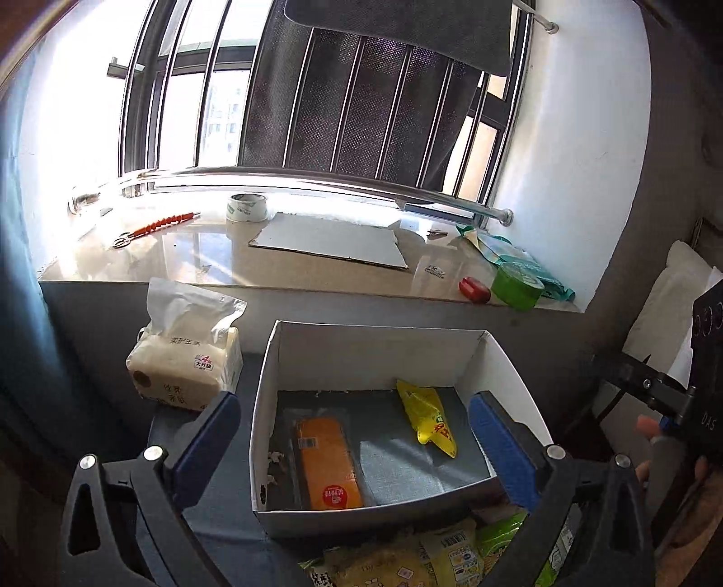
Question: How far does the orange packet near <328, 461> lie from the point of view of this shot? Roughly is fine.
Answer: 276 millimeters

Question: From the camera, how far is the white box near <316, 515>? Roughly is fine.
Answer: 145 millimeters

Question: Depth to the spot at pixel <551, 170>, please. Roughly is fine.
Answer: 606 millimeters

Question: Tell me if the spot at pixel <146, 341> is beyond 200 millimeters from the camera.
Answer: Yep

Question: Say which is more distant from the camera: the spot at pixel <188, 284> or the spot at pixel <154, 139>.
Answer: The spot at pixel <154, 139>

Question: So how far away from us is the spot at pixel <551, 291> in this picture? Roughly is fine.
Answer: 557 millimeters

